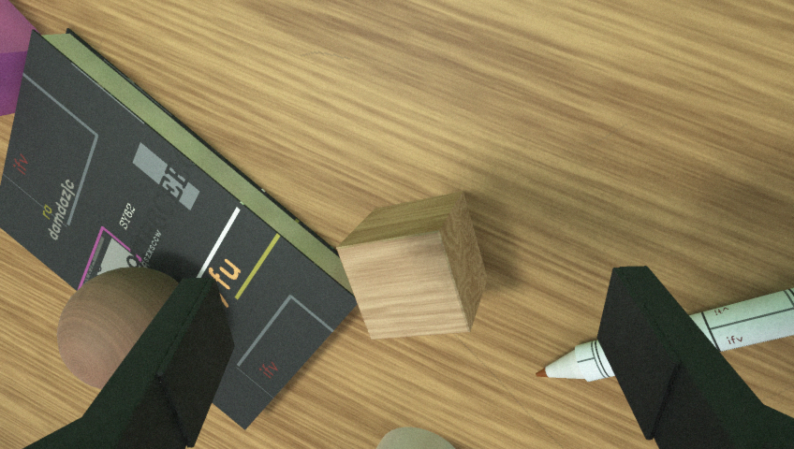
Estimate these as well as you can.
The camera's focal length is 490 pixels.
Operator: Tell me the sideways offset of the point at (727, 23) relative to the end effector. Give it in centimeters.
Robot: 9.6 centimeters right
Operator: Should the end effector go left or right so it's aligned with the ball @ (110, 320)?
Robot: left
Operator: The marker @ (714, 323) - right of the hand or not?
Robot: yes
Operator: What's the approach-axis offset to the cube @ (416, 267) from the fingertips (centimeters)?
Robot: roughly 5.6 centimeters
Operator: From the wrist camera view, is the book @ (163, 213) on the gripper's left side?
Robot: yes
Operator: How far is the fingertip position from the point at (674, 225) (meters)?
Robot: roughly 0.120 meters
